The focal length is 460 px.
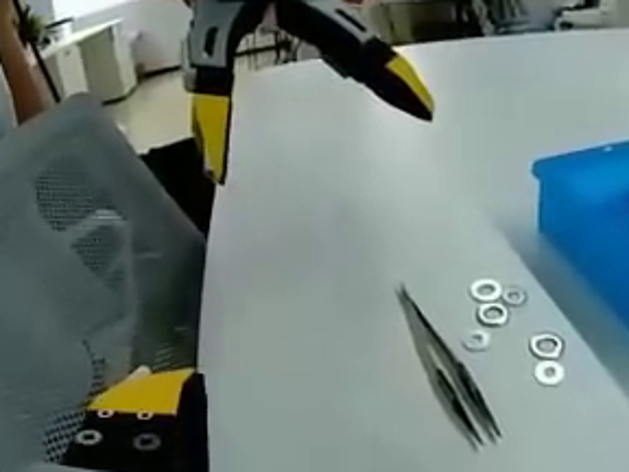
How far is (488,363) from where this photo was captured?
230 mm

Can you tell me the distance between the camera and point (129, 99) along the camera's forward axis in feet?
12.762

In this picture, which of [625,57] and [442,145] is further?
[625,57]

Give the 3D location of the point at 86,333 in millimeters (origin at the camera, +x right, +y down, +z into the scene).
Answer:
(-161, 69, 287)

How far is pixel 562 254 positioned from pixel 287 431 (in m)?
0.214

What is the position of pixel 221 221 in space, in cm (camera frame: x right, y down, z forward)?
(-8.4, -1.1, 41.0)

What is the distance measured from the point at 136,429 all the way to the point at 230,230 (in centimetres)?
30.9

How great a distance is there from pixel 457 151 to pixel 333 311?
23.8 centimetres

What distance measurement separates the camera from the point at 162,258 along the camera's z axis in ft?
1.174

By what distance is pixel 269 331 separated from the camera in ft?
0.948

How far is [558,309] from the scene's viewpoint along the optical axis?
248 mm

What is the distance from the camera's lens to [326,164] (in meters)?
0.468

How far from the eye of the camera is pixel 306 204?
1.340ft

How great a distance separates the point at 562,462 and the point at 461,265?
157 mm

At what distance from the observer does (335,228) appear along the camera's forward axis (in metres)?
0.370

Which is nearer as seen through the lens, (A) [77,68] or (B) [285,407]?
(B) [285,407]

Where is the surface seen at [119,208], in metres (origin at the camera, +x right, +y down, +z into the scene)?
(-0.153, -0.016, 0.334)

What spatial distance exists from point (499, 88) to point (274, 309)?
47.0cm

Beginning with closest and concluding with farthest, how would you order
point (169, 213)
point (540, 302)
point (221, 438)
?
point (221, 438), point (540, 302), point (169, 213)

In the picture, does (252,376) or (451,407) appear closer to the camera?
(451,407)

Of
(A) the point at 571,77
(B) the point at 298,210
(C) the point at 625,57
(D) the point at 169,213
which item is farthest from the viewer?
(C) the point at 625,57

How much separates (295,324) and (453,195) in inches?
7.09

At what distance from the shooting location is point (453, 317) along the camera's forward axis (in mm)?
264
